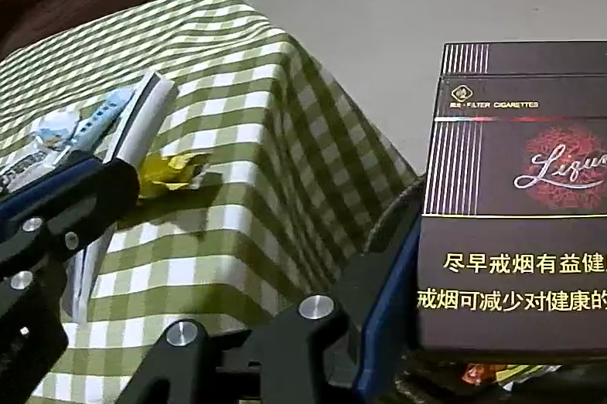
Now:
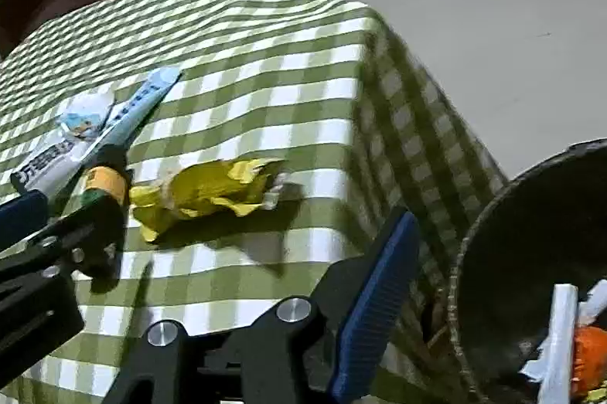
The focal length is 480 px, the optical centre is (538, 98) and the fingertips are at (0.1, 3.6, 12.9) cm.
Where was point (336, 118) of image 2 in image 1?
[252, 123]
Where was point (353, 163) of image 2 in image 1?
[265, 158]
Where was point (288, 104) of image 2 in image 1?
[217, 113]
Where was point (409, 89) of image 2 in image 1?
[323, 102]
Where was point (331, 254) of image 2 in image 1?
[240, 224]
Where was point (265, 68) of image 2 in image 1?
[200, 85]
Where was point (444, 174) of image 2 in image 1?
[361, 178]
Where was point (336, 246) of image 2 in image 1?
[245, 220]
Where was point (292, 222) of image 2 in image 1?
[213, 201]
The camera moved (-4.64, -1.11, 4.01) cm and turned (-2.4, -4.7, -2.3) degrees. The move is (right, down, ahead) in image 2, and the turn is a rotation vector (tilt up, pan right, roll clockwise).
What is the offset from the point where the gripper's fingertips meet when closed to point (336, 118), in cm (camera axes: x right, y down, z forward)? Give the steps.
Same point in image 1: (252, 123)
Lens distortion: too large to triangulate
Depth ≈ 19.3 cm
Right of the camera ≈ -8.6 cm
Down from the camera ≈ 0.8 cm
From the fingertips = (right, down, depth) − fingertips = (-8.6, 0.8, 19.3) − (0.1, 3.6, 12.9) = (-8.7, -2.8, 6.4) cm
Would the fingertips close on that exact spot? no
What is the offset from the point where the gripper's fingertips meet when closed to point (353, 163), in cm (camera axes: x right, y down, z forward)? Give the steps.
Same point in image 1: (265, 158)
Lens distortion: too large to triangulate
Depth ≈ 18.6 cm
Right of the camera ≈ -7.6 cm
Down from the camera ≈ 2.7 cm
From the fingertips = (right, down, depth) − fingertips = (-7.6, 2.7, 18.6) − (0.1, 3.6, 12.9) = (-7.7, -0.9, 5.7) cm
Would the fingertips close on that exact spot? no
